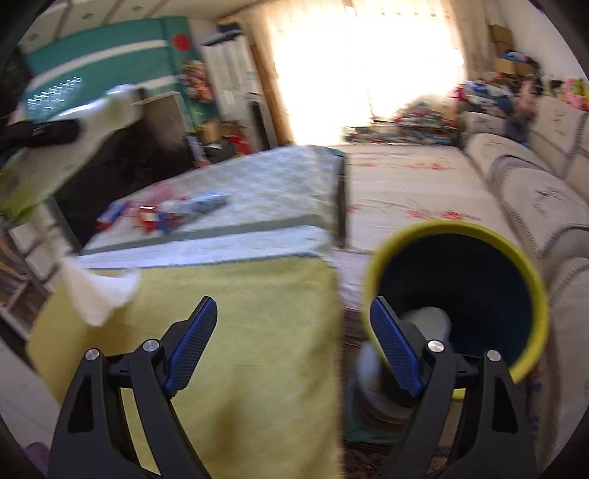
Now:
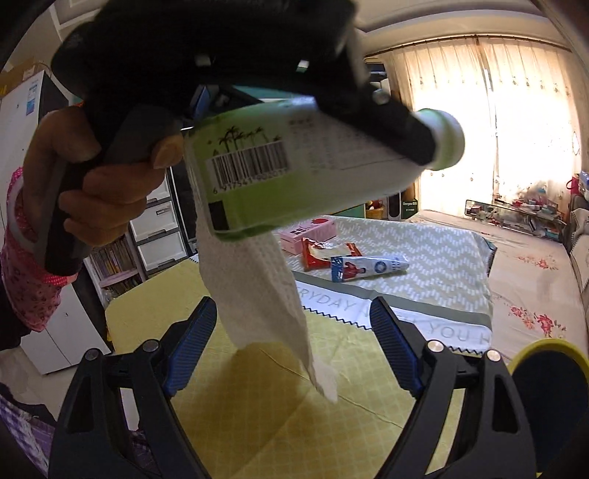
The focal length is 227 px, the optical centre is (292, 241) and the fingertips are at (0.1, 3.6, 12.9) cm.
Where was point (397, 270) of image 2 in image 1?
[215, 203]
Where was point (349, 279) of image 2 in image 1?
[174, 228]
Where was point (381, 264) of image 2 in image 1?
[198, 202]
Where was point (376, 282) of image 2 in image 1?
[198, 222]
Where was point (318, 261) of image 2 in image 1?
[154, 223]
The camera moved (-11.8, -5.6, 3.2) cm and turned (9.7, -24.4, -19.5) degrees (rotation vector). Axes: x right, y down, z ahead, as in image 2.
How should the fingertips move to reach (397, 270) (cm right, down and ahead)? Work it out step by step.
Match in image 1: (215, 203)
Lens distortion: too large to triangulate
Depth by eye ≈ 33.0 cm
Right of the camera ≈ 16.5 cm
Down from the camera ≈ 4.6 cm
Offset = (right, down, depth) − fingertips = (16.5, 4.6, 33.0) − (0.1, 3.6, 12.9) = (16.4, 1.0, 20.1) cm
Is that point where the fingertips would close? no
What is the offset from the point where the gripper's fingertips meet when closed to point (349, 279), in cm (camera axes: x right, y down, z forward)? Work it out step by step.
Match in image 1: (174, 228)
Lens distortion: too large to triangulate
Depth by eye ≈ 34.0 cm
Right of the camera ≈ 8.7 cm
Down from the camera ≈ 5.9 cm
Offset = (right, down, depth) − fingertips = (8.7, 5.9, 34.0) − (0.1, 3.6, 12.9) = (8.6, 2.3, 21.1) cm
Is that point where the fingertips would close? no
